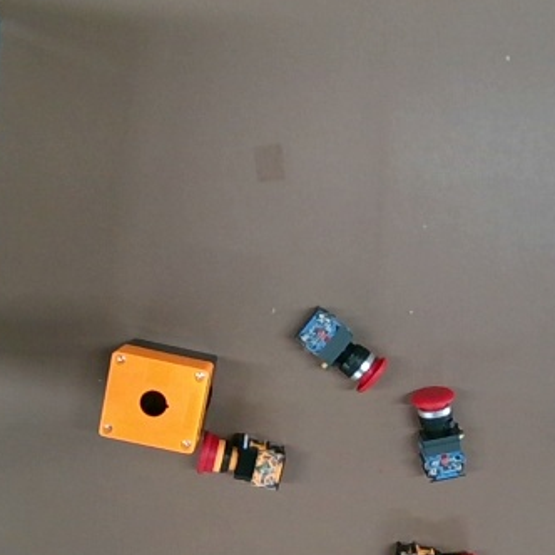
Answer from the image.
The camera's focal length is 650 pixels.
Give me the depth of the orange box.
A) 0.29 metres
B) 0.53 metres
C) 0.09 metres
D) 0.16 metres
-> B) 0.53 metres
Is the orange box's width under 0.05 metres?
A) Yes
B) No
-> B) No
